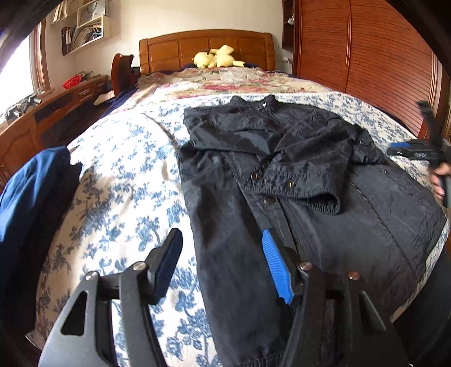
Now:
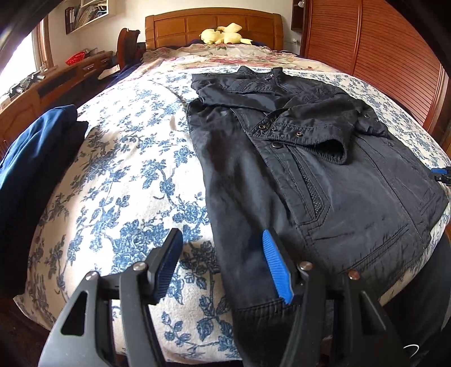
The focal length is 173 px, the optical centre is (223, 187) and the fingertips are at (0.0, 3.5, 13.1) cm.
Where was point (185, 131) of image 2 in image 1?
[177, 181]
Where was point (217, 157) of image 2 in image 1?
[208, 222]
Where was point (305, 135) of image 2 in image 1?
[298, 184]
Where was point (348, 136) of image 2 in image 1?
[343, 175]
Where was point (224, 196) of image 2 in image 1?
[214, 268]
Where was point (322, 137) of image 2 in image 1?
[315, 188]
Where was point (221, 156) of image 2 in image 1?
[212, 219]
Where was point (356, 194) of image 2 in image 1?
[347, 249]
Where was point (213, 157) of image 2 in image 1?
[204, 223]
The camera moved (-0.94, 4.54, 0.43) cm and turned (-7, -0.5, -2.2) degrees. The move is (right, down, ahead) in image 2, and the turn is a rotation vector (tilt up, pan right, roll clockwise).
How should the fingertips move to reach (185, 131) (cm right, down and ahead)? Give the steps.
Match in image 1: (177, 181)
Lens distortion: too large to triangulate
Depth by eye ~ 27.0 cm
Right of the camera ~ -6.2 cm
Down from the camera ~ -9.2 cm
Offset = (right, down, depth) - fingertips = (-6.2, -9.2, 27.0) - (0.0, 3.5, 13.1) = (-6.2, -12.7, 13.9) cm
Would closing now pinch that exact spot? no
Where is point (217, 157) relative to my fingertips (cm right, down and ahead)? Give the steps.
Match in image 1: (208, 222)
Lens distortion: small
Without the rotation = (208, 222) rotated by (7, 0.5, 2.2) degrees = (209, 200)
Parallax in y = 200 - 157 = 43 px
Pixels from centre = 200 - 187 = 13 px
Depth = (focal length * move down - pixels from centre * move ahead) / parallax = (173 * 4.54 - 13 * 0.43) / 43 = (785.42 - 5.59) / 43 = 779.83 / 43 = 18.1 cm
Right of the camera = (x - centre x) * depth / focal length = (217 - 223) * 18.1 / 173 = -0.6 cm
Down from the camera = (y - centre y) * depth / focal length = (157 - 187) * 18.1 / 173 = -3.1 cm
Offset = (right, down, depth) - fingertips = (-0.6, -3.1, 18.1) - (0.0, 3.5, 13.1) = (-0.6, -6.6, 5.0) cm
Would closing now pinch that exact spot? no
